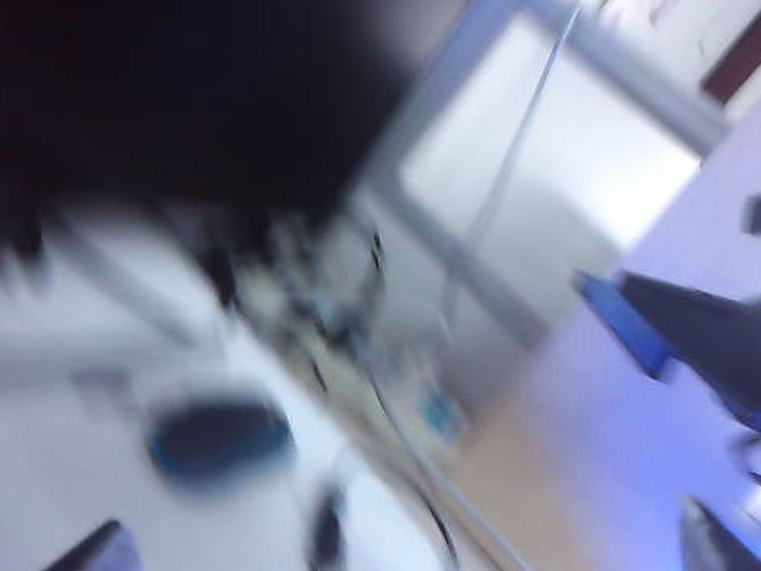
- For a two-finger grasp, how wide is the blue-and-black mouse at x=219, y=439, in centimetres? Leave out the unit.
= 4.8
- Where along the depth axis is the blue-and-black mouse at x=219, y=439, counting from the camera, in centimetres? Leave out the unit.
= 43.8
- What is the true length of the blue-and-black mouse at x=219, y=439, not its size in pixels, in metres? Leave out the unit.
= 0.082
